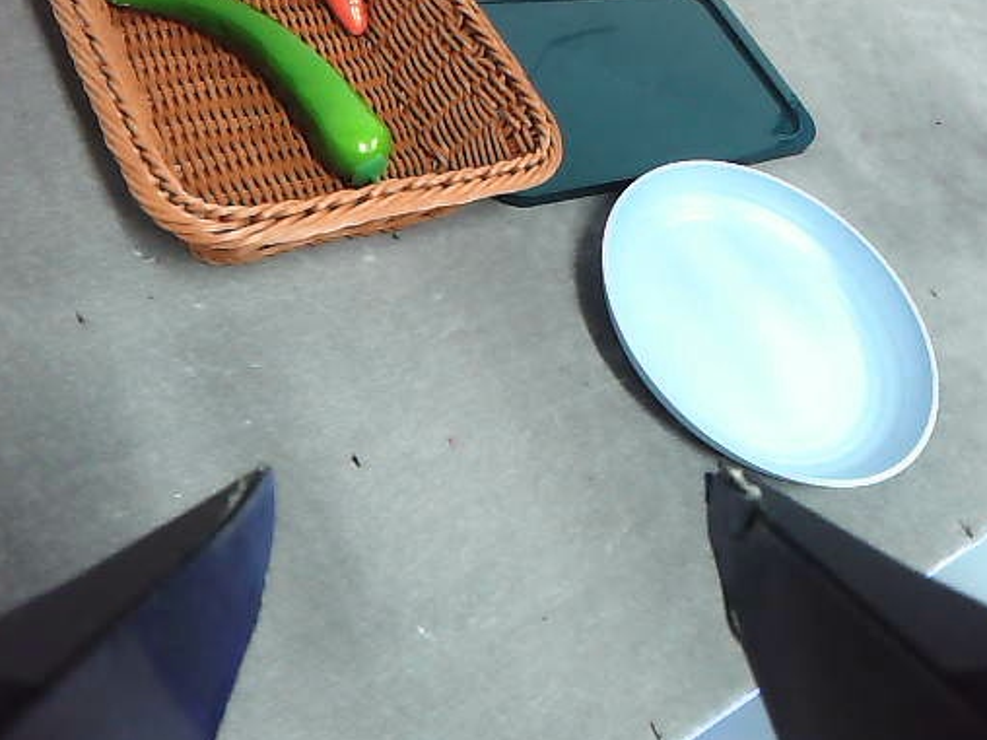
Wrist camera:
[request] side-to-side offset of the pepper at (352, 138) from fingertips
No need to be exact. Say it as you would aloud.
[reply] Left: six centimetres
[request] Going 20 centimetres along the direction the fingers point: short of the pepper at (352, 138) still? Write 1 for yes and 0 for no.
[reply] 1
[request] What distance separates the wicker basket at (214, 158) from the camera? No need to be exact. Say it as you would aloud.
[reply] Forty centimetres
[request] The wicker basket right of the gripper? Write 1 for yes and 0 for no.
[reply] 0
